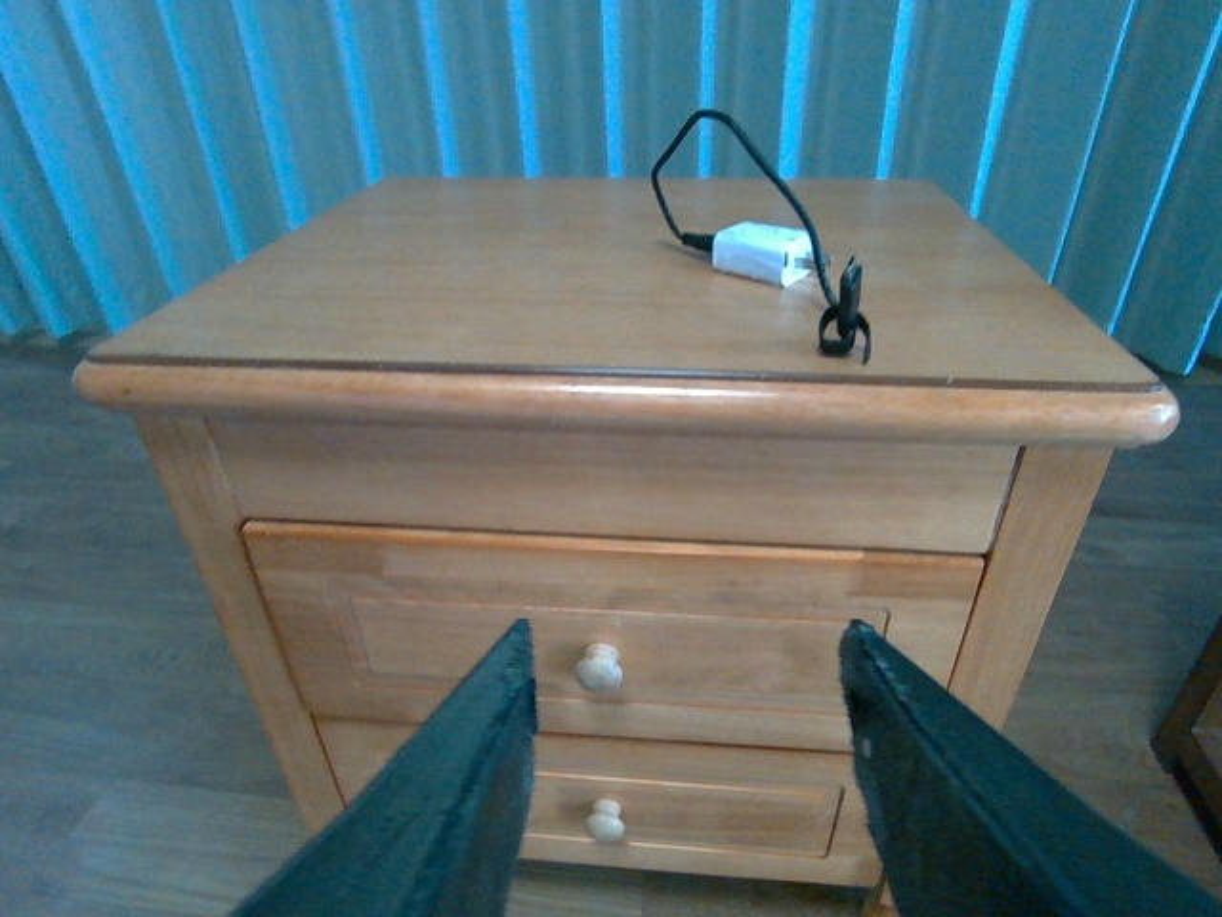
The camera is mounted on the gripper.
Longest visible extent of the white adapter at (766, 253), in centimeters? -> 5.8 centimeters
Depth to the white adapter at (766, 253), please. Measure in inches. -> 16.3 inches
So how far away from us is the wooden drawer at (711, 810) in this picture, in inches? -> 19.4 inches
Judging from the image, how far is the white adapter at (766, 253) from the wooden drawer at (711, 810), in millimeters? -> 350 millimeters
